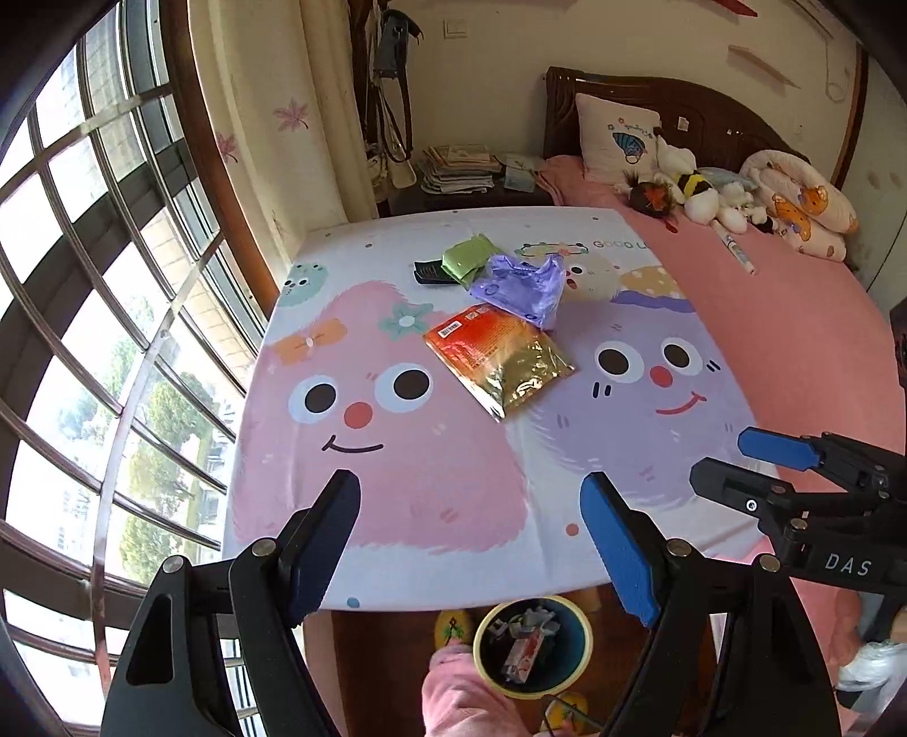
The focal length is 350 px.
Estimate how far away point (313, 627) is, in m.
0.578
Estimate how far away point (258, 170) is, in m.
0.443
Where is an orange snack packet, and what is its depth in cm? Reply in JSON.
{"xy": [502, 359], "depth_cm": 39.2}
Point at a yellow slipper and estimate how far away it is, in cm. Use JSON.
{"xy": [454, 628], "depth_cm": 71.5}
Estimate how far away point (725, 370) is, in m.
0.402
